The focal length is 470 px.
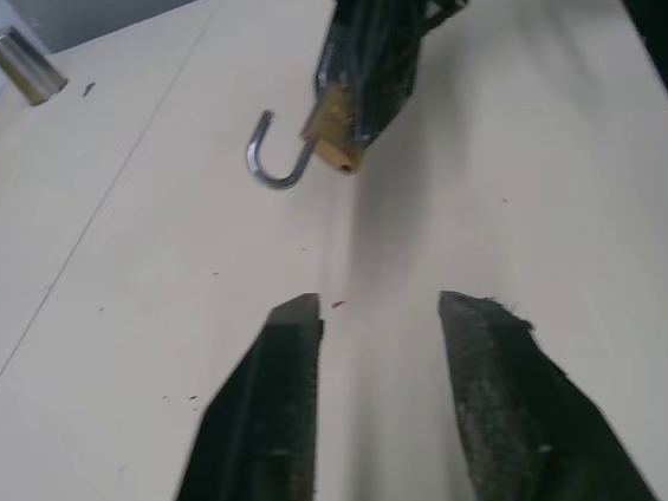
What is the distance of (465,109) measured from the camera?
0.263 m

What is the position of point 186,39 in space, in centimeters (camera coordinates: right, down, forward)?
(-15.7, -22.4, 50.0)

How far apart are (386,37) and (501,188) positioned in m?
0.103

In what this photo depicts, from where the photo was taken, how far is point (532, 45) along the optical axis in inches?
10.79

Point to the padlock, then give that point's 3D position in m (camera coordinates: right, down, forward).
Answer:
(332, 127), at (0.000, -0.040, 0.152)

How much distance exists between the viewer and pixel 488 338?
0.247 ft

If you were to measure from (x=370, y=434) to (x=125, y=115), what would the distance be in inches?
15.50

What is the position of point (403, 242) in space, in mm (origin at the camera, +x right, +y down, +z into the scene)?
(34, -3, 224)

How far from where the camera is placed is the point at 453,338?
0.300 feet

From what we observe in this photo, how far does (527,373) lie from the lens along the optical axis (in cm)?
6.8

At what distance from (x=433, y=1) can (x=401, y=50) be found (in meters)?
0.028

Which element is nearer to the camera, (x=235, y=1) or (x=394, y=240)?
(x=394, y=240)

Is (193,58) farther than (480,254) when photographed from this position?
Yes

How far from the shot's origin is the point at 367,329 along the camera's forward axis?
0.659 ft

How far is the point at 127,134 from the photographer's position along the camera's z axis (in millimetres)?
415

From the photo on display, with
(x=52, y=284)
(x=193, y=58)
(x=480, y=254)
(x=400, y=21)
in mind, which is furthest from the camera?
(x=193, y=58)

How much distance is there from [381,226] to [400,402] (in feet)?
0.303

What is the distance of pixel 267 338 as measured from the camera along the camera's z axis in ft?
0.262
